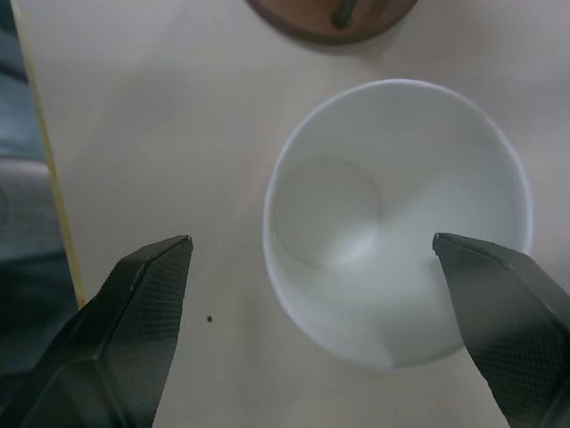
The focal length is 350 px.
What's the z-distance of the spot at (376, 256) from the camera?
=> 16.0 centimeters
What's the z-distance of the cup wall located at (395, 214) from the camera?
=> 16.1 centimeters
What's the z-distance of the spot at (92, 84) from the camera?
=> 16.0 centimeters
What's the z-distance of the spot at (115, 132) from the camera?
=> 16.2 centimeters
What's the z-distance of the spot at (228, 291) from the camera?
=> 16.6 centimeters
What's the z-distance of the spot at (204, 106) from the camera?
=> 16.7 centimeters
